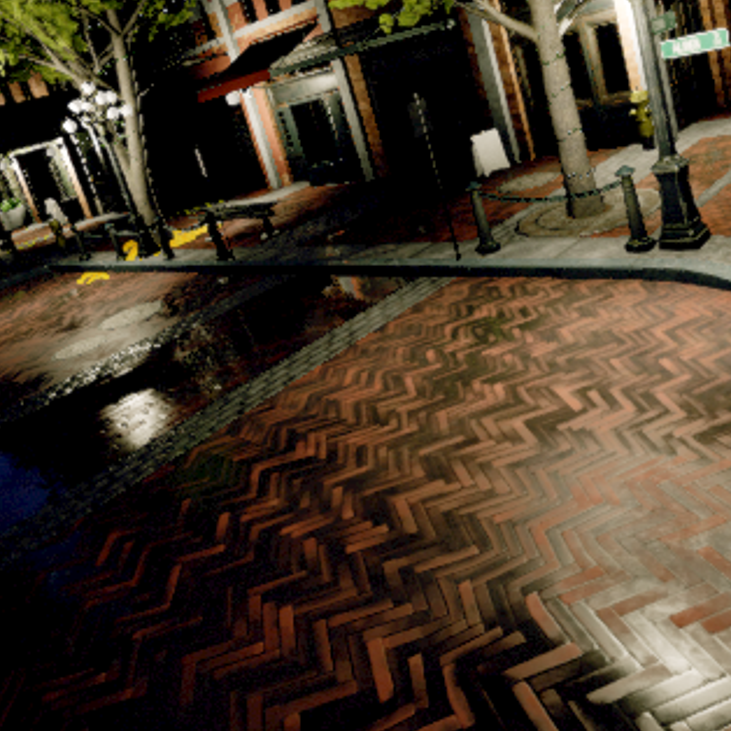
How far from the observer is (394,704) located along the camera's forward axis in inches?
142

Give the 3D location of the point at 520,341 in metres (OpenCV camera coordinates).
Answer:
(1.38, -0.24, 6.64)

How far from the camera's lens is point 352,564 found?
456cm

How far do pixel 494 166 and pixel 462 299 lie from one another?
240 inches

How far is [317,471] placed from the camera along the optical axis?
5.63 m

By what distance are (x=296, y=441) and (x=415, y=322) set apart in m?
2.22

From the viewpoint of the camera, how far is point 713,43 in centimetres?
620

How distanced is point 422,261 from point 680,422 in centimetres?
489

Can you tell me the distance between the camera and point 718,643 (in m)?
3.37

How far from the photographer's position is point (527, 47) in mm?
12693

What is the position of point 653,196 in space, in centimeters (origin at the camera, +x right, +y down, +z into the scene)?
(359, -211, 899)

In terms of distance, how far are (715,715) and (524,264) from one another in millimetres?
5527

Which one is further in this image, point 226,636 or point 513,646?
point 226,636

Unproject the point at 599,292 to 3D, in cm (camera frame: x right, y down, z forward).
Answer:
(226, -73, 713)

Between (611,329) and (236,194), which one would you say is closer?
(611,329)

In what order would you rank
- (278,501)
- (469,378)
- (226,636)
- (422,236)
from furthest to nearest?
1. (422,236)
2. (469,378)
3. (278,501)
4. (226,636)

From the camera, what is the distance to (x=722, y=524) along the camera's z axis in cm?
396

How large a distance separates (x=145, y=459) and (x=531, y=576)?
12.5ft

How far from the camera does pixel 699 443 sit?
15.1 ft

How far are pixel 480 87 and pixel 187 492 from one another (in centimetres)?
1051

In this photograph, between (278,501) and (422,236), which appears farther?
(422,236)

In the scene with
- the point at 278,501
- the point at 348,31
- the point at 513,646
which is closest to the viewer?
the point at 513,646

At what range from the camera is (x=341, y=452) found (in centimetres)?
577
